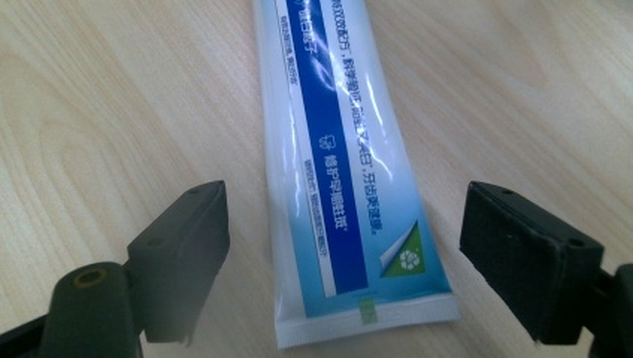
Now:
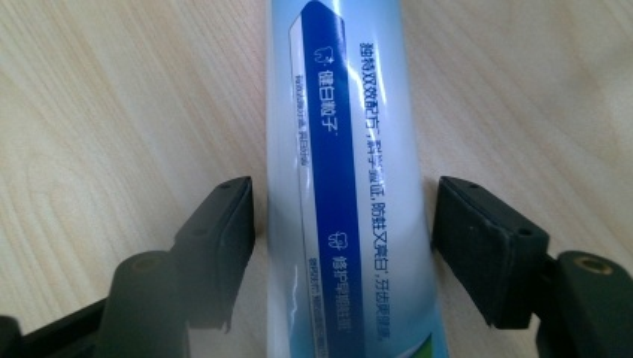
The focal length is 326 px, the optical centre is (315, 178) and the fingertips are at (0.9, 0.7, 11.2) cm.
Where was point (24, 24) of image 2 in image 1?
[40, 18]
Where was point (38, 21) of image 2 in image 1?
[53, 16]
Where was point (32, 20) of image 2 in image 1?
[48, 15]
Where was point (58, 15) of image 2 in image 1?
[72, 10]
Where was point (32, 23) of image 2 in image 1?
[48, 17]
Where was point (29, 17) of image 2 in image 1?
[45, 12]
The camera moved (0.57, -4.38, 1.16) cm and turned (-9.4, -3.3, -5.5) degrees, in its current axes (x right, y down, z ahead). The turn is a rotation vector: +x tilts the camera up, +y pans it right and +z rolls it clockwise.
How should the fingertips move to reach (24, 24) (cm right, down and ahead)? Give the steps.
Same point in image 1: (40, 18)
Lens distortion: small
Without the rotation = (40, 18) rotated by (9.4, 3.3, 5.5) degrees = (64, -73)
Shift in y = -73 - 24 = -97 px
Pixels from centre = -73 - 178 = -251 px
Depth = (focal length * move down - pixels from centre * move ahead) / shift = (326 * (-4.38) - (-251) * 1.16) / (-97) = (-1427.88 - (-291.16)) / (-97) = -1136.72 / (-97) = 11.7 cm
Right of the camera = (x - centre x) * depth / focal length = (24 - 315) * 11.7 / 326 = -10.4 cm
Down from the camera = (y - centre y) * depth / focal length = (24 - 178) * 11.7 / 326 = -5.5 cm
From the fingertips = (right, down, depth) - fingertips = (-10.4, -5.5, 11.7) - (0.9, 0.7, 11.2) = (-11.3, -6.2, 0.5) cm
Would the fingertips close on that exact spot? no
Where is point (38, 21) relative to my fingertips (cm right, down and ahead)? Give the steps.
Same point in image 1: (53, 16)
Lens distortion: small
Without the rotation = (53, 16) rotated by (9.4, 3.3, 5.5) degrees = (77, -74)
Shift in y = -74 - 21 = -95 px
Pixels from centre = -74 - 178 = -252 px
Depth = (focal length * move down - pixels from centre * move ahead) / shift = (326 * (-4.38) - (-252) * 1.16) / (-95) = (-1427.88 - (-292.32)) / (-95) = -1135.56 / (-95) = 12.0 cm
Right of the camera = (x - centre x) * depth / focal length = (38 - 315) * 12.0 / 326 = -10.2 cm
Down from the camera = (y - centre y) * depth / focal length = (21 - 178) * 12.0 / 326 = -5.8 cm
From the fingertips = (right, down, depth) - fingertips = (-10.2, -5.8, 12.0) - (0.9, 0.7, 11.2) = (-11.1, -6.5, 0.8) cm
Would the fingertips close on that exact spot? no
